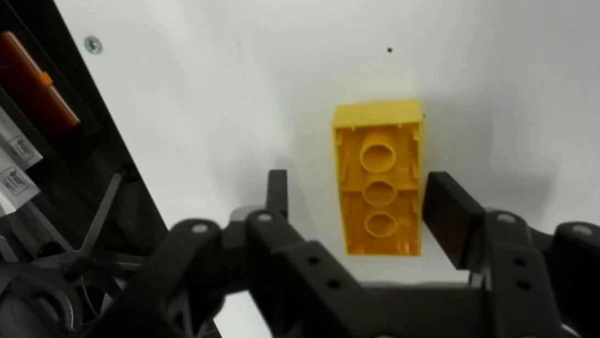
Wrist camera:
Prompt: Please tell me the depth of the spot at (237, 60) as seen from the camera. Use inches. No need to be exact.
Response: Roughly 6 in.

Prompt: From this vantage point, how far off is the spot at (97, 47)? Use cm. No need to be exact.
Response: The camera is 17 cm from the spot at (97, 47).

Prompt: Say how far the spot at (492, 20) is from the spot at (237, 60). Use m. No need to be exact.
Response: Close to 0.09 m.

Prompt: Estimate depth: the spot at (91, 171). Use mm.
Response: 1253 mm.

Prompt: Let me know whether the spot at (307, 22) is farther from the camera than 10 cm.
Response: Yes.

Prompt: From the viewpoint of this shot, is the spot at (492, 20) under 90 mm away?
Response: No.

